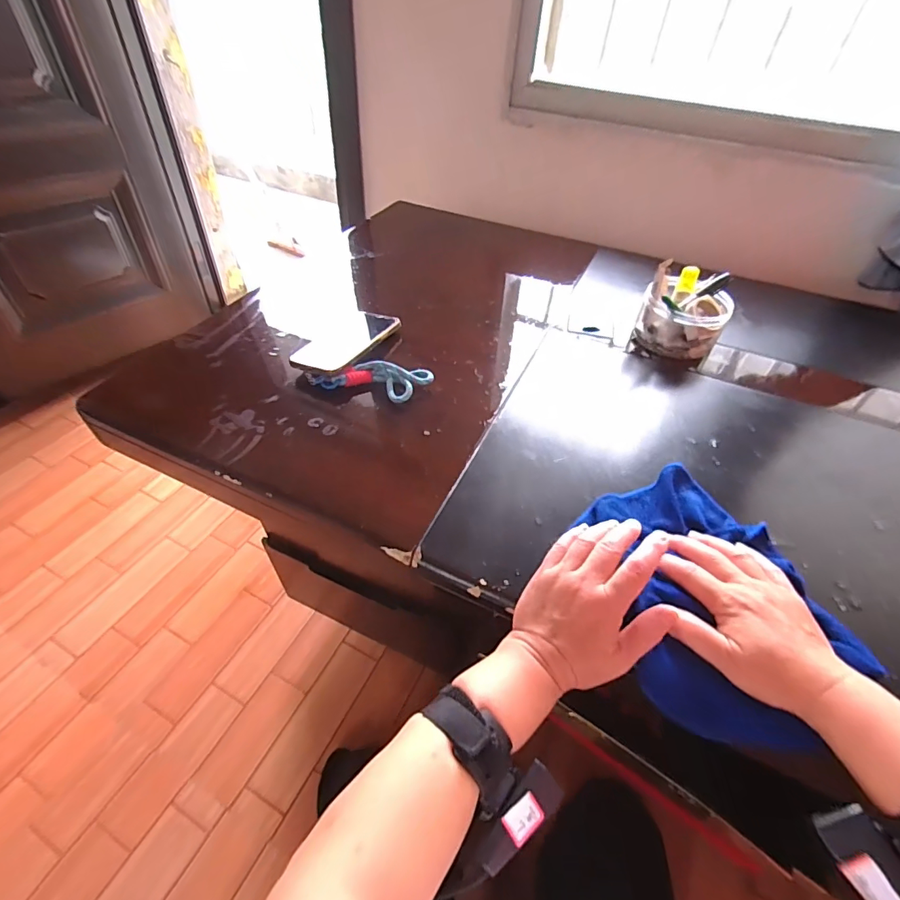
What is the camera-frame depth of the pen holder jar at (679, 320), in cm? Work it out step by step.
Edge pixels: (707, 279), (670, 359)
Actual size across the line of sight ≈ 13.0 cm
Apparent size = √((707 - 670)² + (359 - 279)²) = 88 px
Focal length ≈ 450 px
Distance from the camera = focal length · actual size / apparent size = 450 · 13.0 / 88 = 66.5 cm
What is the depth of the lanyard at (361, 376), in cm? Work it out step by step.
Edge pixels: (305, 374), (413, 395)
Actual size across the line of sight ≈ 14.0 cm
Apparent size = √((413 - 305)² + (395 - 374)²) = 110 px
Distance from the camera = focal length · actual size / apparent size = 450 · 14.0 / 110 = 57.3 cm
